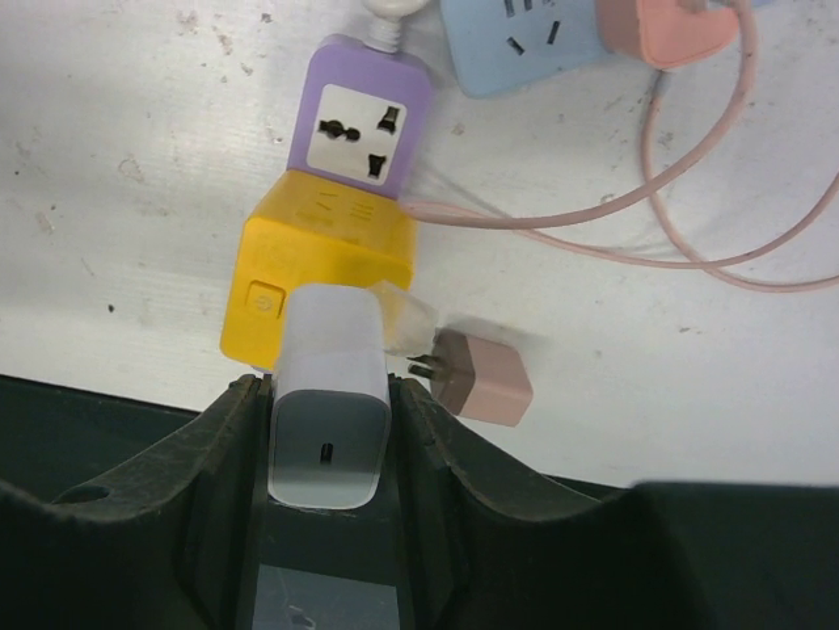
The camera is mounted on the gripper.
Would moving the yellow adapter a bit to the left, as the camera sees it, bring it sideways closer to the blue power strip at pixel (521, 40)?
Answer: no
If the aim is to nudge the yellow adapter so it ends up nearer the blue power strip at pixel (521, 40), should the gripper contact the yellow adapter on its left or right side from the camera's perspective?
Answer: left
